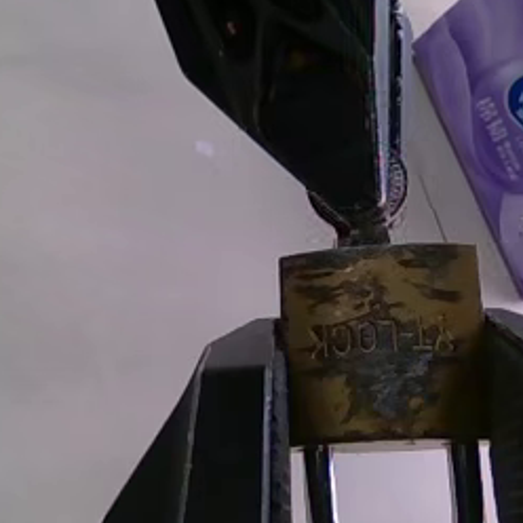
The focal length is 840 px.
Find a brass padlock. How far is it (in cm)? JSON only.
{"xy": [382, 321], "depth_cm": 9.7}
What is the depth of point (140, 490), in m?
0.068
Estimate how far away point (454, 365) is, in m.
0.095
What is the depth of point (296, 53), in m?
0.109
